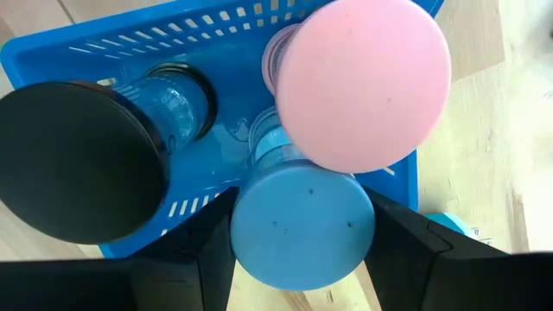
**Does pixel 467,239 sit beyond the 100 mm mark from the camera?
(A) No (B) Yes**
A

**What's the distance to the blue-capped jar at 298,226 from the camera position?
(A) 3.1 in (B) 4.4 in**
A

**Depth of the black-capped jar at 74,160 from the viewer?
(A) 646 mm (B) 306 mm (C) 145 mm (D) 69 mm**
D

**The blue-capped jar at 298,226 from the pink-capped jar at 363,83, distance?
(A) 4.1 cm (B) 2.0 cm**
A

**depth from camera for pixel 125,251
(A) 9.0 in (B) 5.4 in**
B

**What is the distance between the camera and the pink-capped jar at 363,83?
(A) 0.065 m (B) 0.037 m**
A

